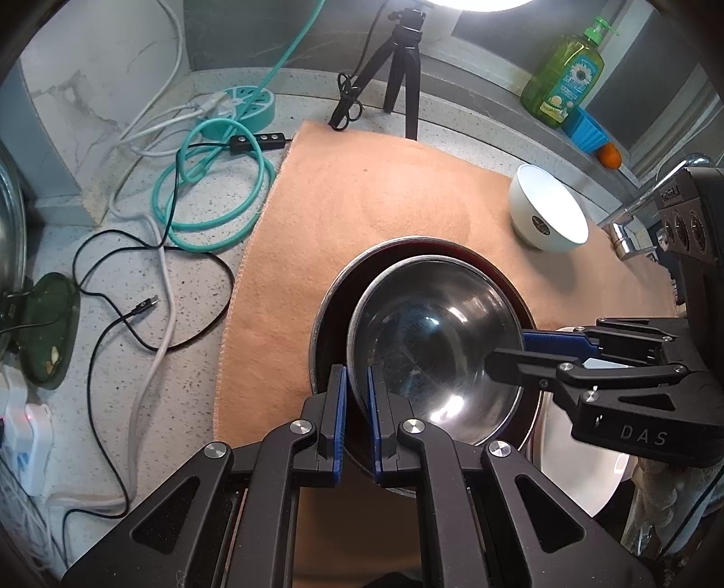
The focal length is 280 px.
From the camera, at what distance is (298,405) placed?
0.177 metres

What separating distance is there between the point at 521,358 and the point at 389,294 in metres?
0.078

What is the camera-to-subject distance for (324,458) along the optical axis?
0.230 feet

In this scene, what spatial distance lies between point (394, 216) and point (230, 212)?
6.37 inches

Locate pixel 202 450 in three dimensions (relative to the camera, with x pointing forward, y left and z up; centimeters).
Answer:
(6.3, 4.5, -4.3)

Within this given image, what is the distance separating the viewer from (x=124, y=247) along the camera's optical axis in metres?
0.217

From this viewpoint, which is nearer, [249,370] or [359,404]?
[359,404]

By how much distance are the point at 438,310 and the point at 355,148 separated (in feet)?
0.697

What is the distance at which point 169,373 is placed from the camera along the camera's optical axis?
19.0cm

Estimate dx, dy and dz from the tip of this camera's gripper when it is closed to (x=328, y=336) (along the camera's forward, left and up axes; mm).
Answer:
(2, 14, 18)

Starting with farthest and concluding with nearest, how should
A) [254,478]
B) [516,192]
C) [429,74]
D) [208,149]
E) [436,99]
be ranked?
[436,99], [429,74], [208,149], [516,192], [254,478]

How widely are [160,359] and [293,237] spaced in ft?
0.474

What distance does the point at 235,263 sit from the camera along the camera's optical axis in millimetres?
237

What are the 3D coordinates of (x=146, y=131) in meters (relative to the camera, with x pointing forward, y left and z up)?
(0.183, 0.217, 0.174)

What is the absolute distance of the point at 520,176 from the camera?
243mm

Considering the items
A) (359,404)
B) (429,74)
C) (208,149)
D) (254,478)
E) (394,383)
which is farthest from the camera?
(429,74)

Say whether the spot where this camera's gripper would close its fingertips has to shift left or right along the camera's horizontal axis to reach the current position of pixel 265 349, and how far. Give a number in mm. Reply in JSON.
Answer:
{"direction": "left", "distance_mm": 63}

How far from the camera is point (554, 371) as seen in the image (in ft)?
0.334

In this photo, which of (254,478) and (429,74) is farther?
(429,74)

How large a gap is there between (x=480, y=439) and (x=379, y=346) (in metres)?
0.079

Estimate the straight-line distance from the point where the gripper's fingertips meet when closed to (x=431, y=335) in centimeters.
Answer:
5.5

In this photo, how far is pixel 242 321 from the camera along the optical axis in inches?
7.24

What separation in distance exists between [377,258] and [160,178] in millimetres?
295

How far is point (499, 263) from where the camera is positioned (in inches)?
9.91

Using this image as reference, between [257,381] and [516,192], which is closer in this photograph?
[257,381]

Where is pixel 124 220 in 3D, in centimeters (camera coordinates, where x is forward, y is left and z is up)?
(22.7, 26.8, 9.3)

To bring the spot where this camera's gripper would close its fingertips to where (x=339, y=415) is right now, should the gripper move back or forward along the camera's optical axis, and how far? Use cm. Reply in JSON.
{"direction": "back", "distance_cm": 4.5}
